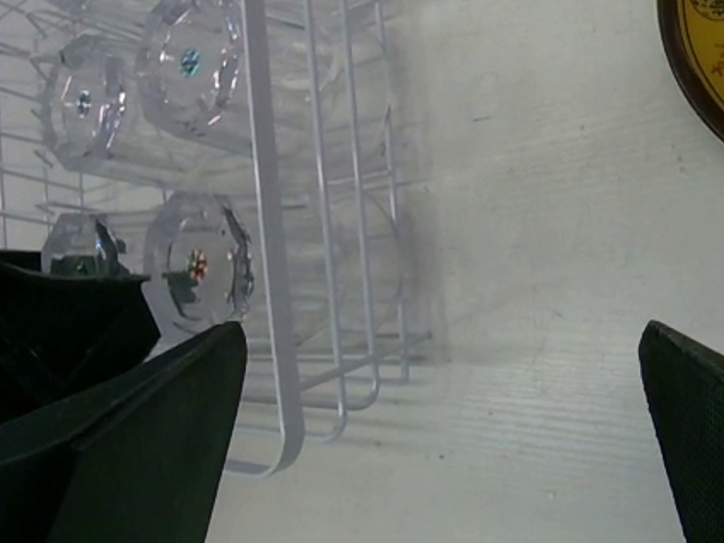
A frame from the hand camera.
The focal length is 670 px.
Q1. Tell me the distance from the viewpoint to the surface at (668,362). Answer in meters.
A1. Approx. 0.123 meters.

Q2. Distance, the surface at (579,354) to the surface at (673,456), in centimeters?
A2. Approx. 17.1 centimeters.

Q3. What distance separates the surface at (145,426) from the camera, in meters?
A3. Approx. 0.105 meters.

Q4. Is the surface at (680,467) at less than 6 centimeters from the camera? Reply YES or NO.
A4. NO.

